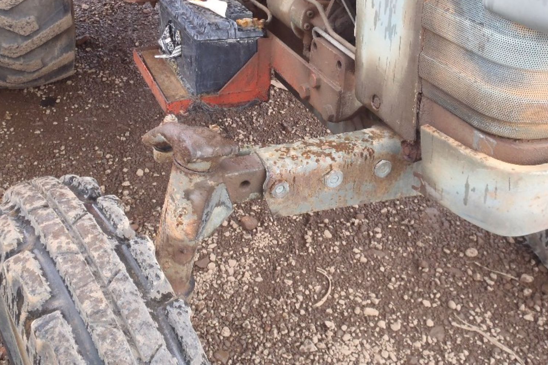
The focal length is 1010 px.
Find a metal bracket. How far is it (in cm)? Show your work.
Pixel: (267, 177)
Edge pixels: (164, 204), (406, 158)
Span in pixels = sqrt((406 - 164)**2 + (204 - 158)**2) = 246 px
Real span ~ 50.2 cm
Distance from the camera = focal length * real span / span in pixels = 1010 * 50.2 / 246 = 206.1 cm
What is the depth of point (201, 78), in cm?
259.8
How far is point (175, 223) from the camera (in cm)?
203.4
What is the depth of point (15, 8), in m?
3.127
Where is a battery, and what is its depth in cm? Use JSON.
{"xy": [207, 39], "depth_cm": 252.1}
